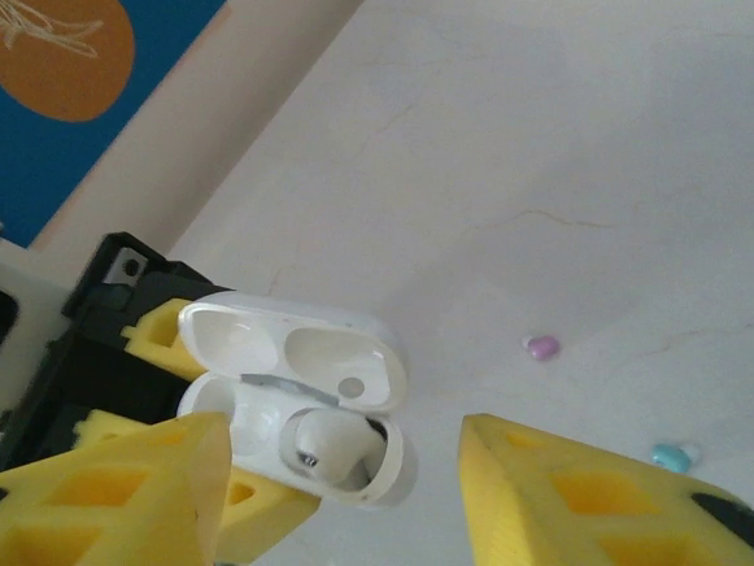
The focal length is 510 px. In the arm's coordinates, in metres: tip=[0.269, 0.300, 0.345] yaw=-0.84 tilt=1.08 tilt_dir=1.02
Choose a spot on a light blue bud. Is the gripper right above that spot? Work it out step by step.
Light blue bud: pixel (670, 457)
Where the gripper would land: (379, 451)
Error right in the picture: about 0.072 m
Error up in the picture: about 0.039 m
Picture right, in the arm's axes = (cos(yaw), sin(yaw)) = (cos(-0.84), sin(-0.84)) = (0.667, -0.745)
Picture up, in the arm's axes = (-sin(yaw), cos(yaw)) = (0.745, 0.667)
Move = error right * picture right + error up * picture up = 0.072 * (0.667, -0.745) + 0.039 * (0.745, 0.667) = (0.077, -0.028) m
New position = tip + move = (0.269, 0.300) + (0.077, -0.028) = (0.346, 0.272) m
Length of the move = sqrt(0.077^2 + (-0.028)^2) = 0.082 m
Lined up (within 0.02 m)? 0.082 >= 0.02, so no
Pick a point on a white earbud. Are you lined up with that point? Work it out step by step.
White earbud: pixel (321, 443)
Where the gripper would land: (379, 451)
Error right in the picture: about -0.009 m
Error up in the picture: about 0.000 m
Picture right, in the arm's axes = (cos(yaw), sin(yaw)) = (cos(-0.84), sin(-0.84)) = (0.667, -0.745)
Picture up, in the arm's axes = (-sin(yaw), cos(yaw)) = (0.745, 0.667)
Move = error right * picture right + error up * picture up = -0.009 * (0.667, -0.745) + 0.000 * (0.745, 0.667) = (-0.006, 0.007) m
New position = tip + move = (0.269, 0.300) + (-0.006, 0.007) = (0.263, 0.307) m
Length of the move = sqrt((-0.006)^2 + 0.007^2) = 0.009 m
Lined up (within 0.02 m)? 0.009 < 0.02, so yes
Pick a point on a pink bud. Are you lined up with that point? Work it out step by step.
Pink bud: pixel (543, 348)
Where the gripper would land: (379, 451)
Error right in the picture: about 0.008 m
Error up in the picture: about 0.126 m
Picture right, in the arm's axes = (cos(yaw), sin(yaw)) = (cos(-0.84), sin(-0.84)) = (0.667, -0.745)
Picture up, in the arm's axes = (-sin(yaw), cos(yaw)) = (0.745, 0.667)
Move = error right * picture right + error up * picture up = 0.008 * (0.667, -0.745) + 0.126 * (0.745, 0.667) = (0.099, 0.078) m
New position = tip + move = (0.269, 0.300) + (0.099, 0.078) = (0.368, 0.378) m
Length of the move = sqrt(0.099^2 + 0.078^2) = 0.126 m
Lined up (within 0.02 m)? 0.126 >= 0.02, so no
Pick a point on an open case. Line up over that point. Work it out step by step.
Open case: pixel (260, 430)
Where the gripper would land: (379, 451)
Error right in the picture: about -0.027 m
Error up in the picture: about 0.006 m
Picture right, in the arm's axes = (cos(yaw), sin(yaw)) = (cos(-0.84), sin(-0.84)) = (0.667, -0.745)
Picture up, in the arm's axes = (-sin(yaw), cos(yaw)) = (0.745, 0.667)
Move = error right * picture right + error up * picture up = -0.027 * (0.667, -0.745) + 0.006 * (0.745, 0.667) = (-0.014, 0.024) m
New position = tip + move = (0.269, 0.300) + (-0.014, 0.024) = (0.255, 0.324) m
Length of the move = sqrt((-0.014)^2 + 0.024^2) = 0.028 m
Lined up before moving (within 0.02 m)? 0.028 >= 0.02, so no
